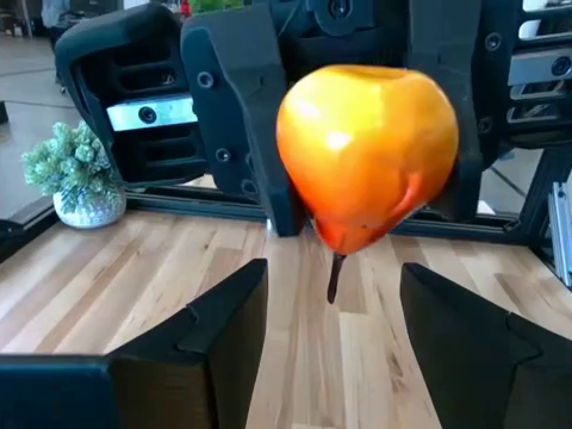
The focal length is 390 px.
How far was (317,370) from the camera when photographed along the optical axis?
0.357 m

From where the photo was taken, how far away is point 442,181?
0.206ft

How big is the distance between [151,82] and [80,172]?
41.6cm

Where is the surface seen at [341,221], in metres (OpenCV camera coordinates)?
(0.009, 0.001, 0.065)

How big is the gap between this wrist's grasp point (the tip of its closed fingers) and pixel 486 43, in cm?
8.4

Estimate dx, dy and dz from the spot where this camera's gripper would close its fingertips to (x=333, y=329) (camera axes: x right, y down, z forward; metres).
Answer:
(0.036, 0.102, 0.298)

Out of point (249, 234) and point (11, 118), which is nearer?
point (249, 234)

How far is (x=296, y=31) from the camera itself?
12.9 cm

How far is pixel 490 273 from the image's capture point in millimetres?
526

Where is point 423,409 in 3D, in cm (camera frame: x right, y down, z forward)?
(11.8, 16.7, 32.3)

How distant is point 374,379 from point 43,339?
1.036 feet

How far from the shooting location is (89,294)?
0.436 m

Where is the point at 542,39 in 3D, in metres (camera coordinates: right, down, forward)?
(0.088, -0.060, 0.128)

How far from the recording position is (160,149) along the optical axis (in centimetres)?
15.7

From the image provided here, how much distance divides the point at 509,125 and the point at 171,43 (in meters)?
0.126

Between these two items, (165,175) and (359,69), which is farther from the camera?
(165,175)

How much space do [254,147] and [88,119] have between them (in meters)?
0.090

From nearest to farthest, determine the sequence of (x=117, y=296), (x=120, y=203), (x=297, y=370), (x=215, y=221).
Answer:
(x=297, y=370), (x=117, y=296), (x=120, y=203), (x=215, y=221)

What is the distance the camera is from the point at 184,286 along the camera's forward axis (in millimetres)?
459

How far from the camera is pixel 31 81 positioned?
5.120m

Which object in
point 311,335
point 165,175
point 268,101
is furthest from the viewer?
point 311,335

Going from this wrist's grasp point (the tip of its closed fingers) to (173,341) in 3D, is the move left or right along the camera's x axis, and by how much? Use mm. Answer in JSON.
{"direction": "left", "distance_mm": 33}

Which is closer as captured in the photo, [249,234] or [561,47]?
[561,47]

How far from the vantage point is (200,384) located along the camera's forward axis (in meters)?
0.054

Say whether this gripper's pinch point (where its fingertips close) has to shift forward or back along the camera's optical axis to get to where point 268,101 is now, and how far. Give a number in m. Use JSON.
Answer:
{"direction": "back", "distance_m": 0.018}

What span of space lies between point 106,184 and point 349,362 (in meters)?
0.385

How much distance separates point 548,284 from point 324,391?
0.375m
